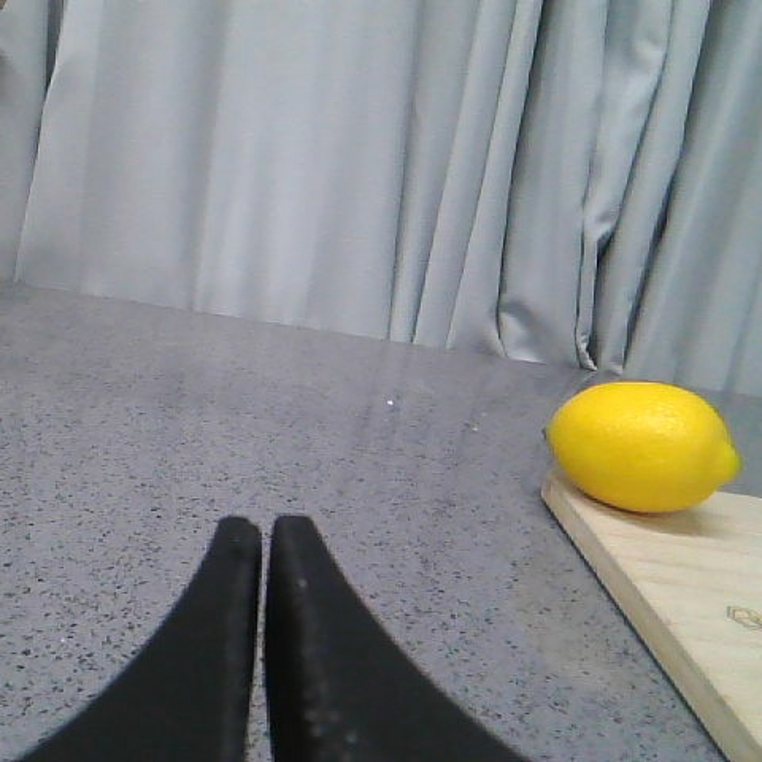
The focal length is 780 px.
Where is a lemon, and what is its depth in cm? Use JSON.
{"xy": [642, 445], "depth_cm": 37.9}
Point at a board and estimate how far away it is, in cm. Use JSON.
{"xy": [688, 575], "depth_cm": 34.9}
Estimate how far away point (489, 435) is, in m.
0.551
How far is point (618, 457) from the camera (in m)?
0.386
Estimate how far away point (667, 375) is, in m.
0.790
